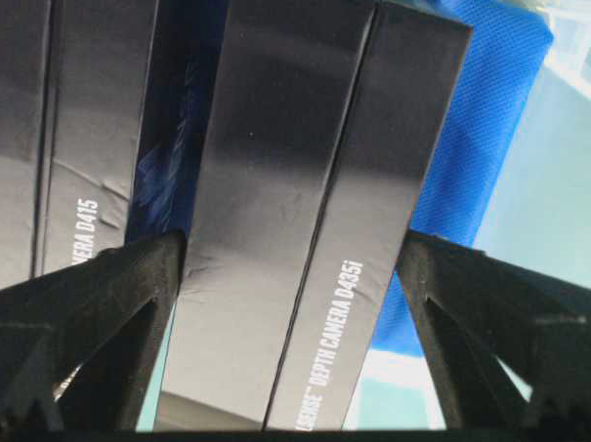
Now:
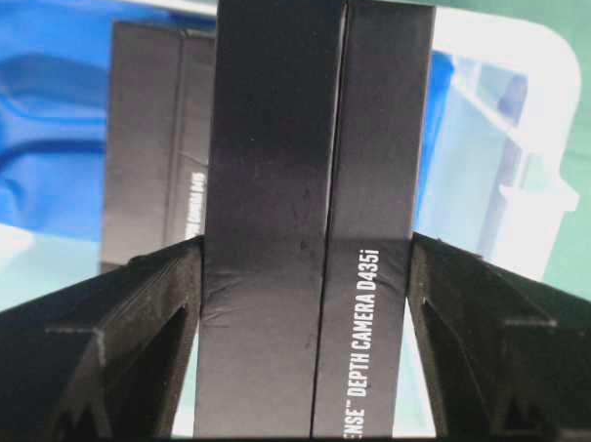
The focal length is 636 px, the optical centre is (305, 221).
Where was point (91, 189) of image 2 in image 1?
out of view
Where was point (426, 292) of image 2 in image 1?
on the gripper
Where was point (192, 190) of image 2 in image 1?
[78, 230]
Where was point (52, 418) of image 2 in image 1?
on the gripper
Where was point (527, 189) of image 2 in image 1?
out of view
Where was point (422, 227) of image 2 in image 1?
hidden
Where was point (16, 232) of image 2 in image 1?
out of view
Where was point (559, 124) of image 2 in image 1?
out of view
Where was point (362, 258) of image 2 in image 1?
moved
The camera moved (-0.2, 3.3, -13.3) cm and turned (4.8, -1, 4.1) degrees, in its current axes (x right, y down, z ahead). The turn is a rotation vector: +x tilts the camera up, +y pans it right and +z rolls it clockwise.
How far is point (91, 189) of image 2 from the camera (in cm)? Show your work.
Same point in image 1: out of view, so can't triangulate
Estimated depth ≈ 38.6 cm
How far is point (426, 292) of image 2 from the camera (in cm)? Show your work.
Same point in image 1: it moves with the camera, so can't triangulate
Estimated depth ≈ 13.3 cm
